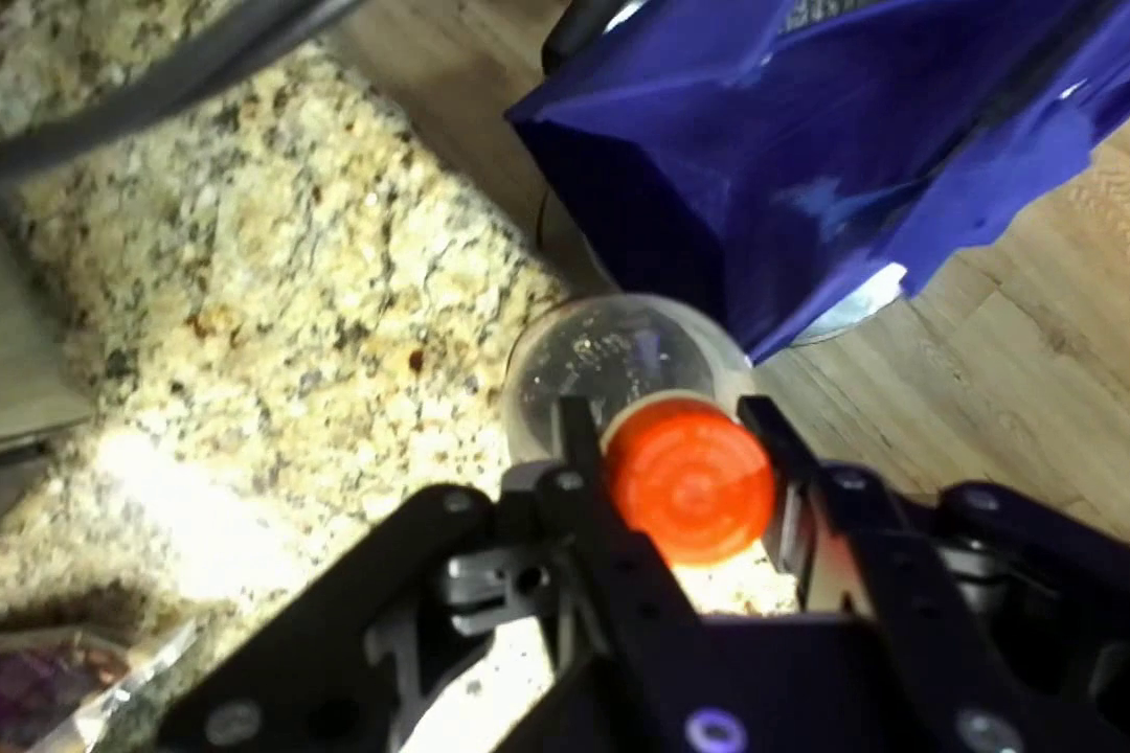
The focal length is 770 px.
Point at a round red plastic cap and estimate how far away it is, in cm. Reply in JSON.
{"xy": [693, 482], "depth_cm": 14.1}
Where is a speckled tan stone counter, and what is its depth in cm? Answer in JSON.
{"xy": [359, 251], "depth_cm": 35.1}
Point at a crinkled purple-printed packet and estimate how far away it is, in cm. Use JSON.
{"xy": [15, 690], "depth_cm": 29.8}
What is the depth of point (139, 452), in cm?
35.5
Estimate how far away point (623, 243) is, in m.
0.515
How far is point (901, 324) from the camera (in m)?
1.233
